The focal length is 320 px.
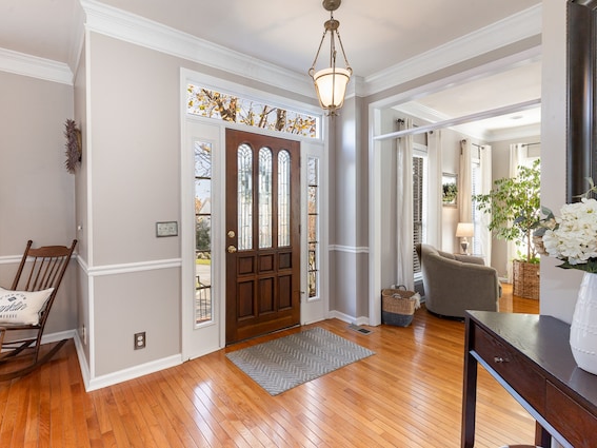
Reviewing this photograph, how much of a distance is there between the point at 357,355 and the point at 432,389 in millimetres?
711

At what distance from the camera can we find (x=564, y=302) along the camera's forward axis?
1.37 meters

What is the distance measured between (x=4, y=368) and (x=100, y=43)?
2.79m

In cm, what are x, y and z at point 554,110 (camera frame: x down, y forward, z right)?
(-48, 140, 108)

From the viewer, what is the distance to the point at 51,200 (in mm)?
3179

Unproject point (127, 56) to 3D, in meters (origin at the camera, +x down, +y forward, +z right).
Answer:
(-1.33, 2.48, -1.36)

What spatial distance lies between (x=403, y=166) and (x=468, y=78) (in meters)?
1.39

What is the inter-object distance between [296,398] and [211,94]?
274cm

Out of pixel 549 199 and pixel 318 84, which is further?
pixel 318 84

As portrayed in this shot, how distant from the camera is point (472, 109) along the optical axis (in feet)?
16.0

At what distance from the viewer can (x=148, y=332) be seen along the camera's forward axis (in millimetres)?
2619

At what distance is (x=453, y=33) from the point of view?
9.32 feet

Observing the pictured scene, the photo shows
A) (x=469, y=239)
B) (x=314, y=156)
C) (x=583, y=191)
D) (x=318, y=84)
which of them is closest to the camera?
(x=583, y=191)

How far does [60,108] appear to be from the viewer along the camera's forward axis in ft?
10.5

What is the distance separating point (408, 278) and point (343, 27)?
306 centimetres

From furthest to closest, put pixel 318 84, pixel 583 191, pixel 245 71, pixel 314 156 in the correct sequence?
1. pixel 314 156
2. pixel 245 71
3. pixel 318 84
4. pixel 583 191

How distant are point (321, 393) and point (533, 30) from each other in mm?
3222

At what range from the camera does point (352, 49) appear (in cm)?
305

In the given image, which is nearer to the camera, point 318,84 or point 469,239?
point 318,84

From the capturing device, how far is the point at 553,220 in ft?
3.44

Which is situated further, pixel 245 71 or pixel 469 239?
pixel 469 239

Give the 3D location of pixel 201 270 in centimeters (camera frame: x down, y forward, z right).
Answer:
(44, 297, -92)

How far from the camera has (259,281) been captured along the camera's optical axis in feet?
11.2
